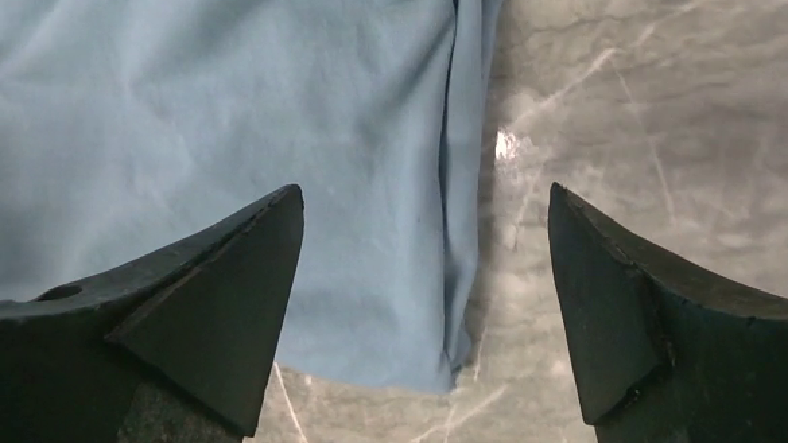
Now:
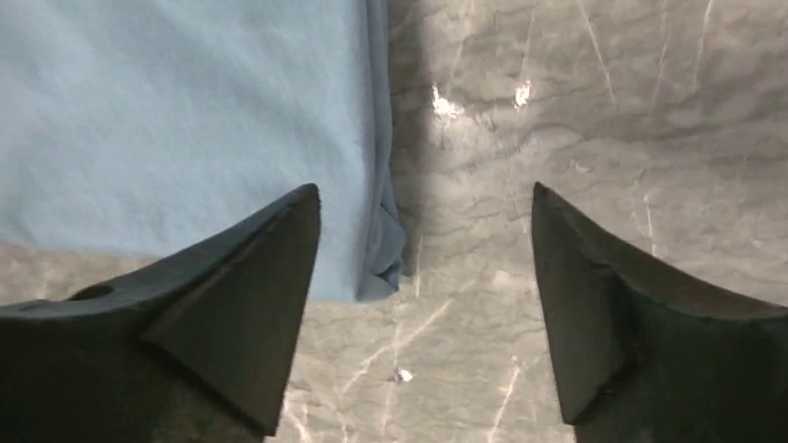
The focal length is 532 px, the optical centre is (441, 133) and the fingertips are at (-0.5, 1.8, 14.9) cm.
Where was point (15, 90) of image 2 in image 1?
[106, 191]
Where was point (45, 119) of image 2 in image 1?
[133, 219]
